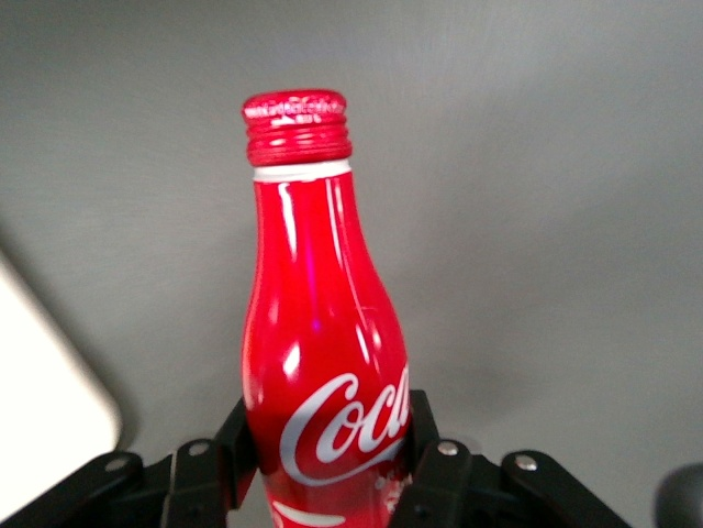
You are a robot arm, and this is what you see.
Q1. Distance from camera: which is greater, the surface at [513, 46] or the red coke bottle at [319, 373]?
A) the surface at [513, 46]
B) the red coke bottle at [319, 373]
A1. A)

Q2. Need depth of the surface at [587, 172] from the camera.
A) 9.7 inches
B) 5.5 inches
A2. A)

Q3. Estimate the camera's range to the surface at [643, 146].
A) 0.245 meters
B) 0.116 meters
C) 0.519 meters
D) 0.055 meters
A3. A)

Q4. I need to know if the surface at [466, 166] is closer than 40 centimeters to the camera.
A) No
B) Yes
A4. B)

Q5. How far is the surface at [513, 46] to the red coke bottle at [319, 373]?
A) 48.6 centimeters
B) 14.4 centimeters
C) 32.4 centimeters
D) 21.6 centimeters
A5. D)

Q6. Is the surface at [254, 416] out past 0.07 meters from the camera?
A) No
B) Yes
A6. B)

